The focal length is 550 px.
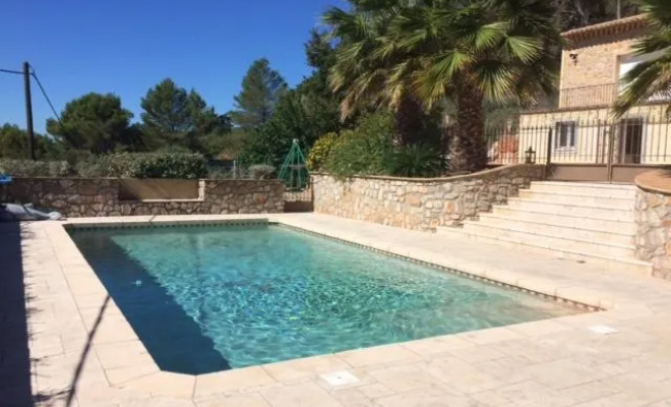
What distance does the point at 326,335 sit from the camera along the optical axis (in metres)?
6.18

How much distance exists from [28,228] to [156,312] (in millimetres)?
7439

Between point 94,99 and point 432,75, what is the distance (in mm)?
37212

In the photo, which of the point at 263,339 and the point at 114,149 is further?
the point at 114,149

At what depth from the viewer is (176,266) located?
10.1 m

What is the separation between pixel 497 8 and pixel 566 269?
6596 millimetres

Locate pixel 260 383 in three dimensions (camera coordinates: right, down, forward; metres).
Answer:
(-0.54, 1.29, 3.91)

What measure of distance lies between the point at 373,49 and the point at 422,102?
237cm

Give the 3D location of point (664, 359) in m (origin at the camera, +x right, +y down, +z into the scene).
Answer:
(2.75, 1.31, 4.57)

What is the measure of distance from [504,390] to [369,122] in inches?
574

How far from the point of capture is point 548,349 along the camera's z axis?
15.7 ft

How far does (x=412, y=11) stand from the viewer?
12875 mm

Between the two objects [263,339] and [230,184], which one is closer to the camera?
[263,339]

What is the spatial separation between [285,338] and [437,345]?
76.3 inches

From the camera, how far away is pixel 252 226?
629 inches

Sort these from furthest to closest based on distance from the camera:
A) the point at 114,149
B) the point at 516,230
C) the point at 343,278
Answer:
the point at 114,149
the point at 516,230
the point at 343,278

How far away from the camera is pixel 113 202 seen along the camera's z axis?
53.9 ft

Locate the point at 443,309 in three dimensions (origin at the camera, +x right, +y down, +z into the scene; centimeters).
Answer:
(142, 139, 714)

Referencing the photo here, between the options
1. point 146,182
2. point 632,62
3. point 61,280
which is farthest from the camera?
point 632,62

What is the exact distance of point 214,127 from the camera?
48.7m

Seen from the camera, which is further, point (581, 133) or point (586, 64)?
point (586, 64)

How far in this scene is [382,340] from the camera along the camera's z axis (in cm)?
597

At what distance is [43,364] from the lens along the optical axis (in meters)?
4.15
